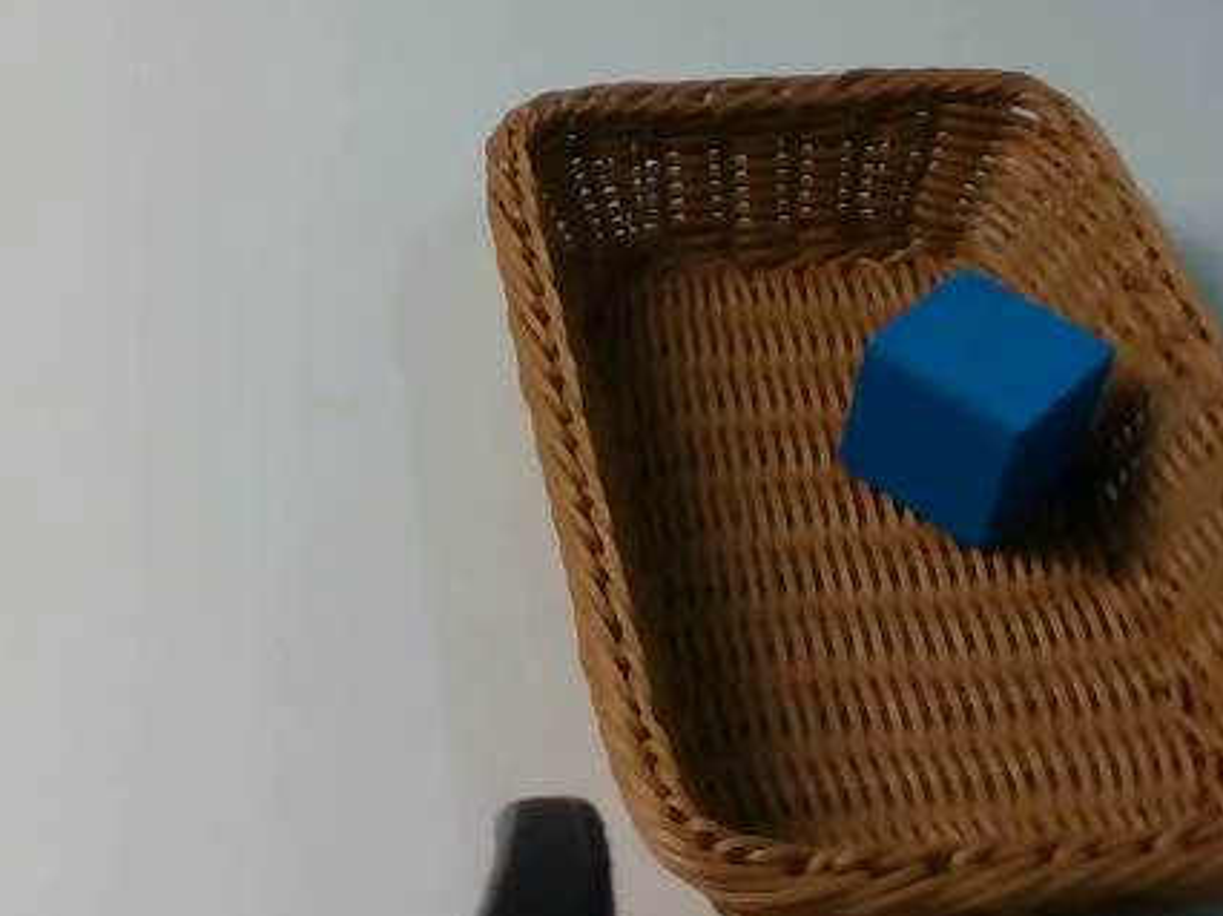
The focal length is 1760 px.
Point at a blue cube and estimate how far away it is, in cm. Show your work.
Position in the image: (968, 406)
Edge pixels: (915, 516), (1031, 298)
Span in pixels = √((1031 - 915)² + (516 - 298)²) = 247 px
Physical span ≈ 7.2 cm
Depth = focal length × physical span / span in pixels = 1760 × 7.2 / 247 = 51.3 cm
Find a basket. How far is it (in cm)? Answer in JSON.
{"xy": [581, 475], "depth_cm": 47.5}
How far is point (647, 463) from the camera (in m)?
0.55
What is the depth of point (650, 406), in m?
0.57
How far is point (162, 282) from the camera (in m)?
0.62
